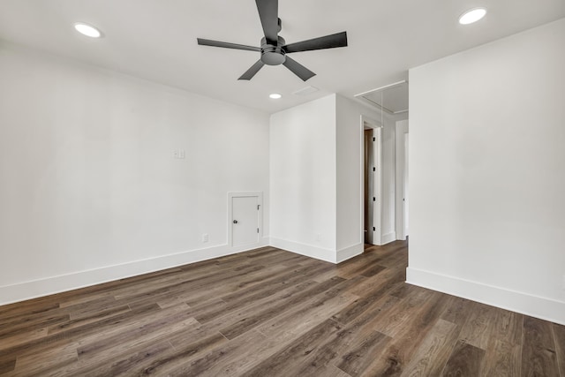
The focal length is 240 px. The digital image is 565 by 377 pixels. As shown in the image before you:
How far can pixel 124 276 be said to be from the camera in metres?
3.00

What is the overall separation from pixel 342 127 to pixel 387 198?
2017mm

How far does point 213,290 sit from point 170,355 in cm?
102

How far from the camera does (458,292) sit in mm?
2518

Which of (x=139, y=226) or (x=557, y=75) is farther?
(x=139, y=226)

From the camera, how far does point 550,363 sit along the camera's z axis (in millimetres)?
1577

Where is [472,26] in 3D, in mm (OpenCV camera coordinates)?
(1667, -1415, 2096)

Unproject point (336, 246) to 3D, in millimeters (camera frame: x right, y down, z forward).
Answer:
(822, 882, 3623)

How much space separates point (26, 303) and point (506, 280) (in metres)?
4.66

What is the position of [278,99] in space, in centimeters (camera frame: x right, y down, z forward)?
(-6, -145, 388)

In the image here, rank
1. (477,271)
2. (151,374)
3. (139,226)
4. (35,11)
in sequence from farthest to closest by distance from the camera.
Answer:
(139,226) > (477,271) > (35,11) > (151,374)

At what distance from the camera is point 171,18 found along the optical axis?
6.61 ft

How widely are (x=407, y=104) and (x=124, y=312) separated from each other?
16.5 ft

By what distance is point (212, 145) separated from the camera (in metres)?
3.85

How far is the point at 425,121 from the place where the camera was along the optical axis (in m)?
2.76

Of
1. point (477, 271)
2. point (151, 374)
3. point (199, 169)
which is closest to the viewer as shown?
point (151, 374)

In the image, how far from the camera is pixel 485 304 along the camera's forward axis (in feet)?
7.70

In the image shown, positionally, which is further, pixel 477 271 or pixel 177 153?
pixel 177 153

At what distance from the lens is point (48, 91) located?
2564mm

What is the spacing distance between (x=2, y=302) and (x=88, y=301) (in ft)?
2.53

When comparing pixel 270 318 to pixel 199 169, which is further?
pixel 199 169

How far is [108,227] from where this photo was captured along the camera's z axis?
2.89m

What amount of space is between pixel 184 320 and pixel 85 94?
9.00ft
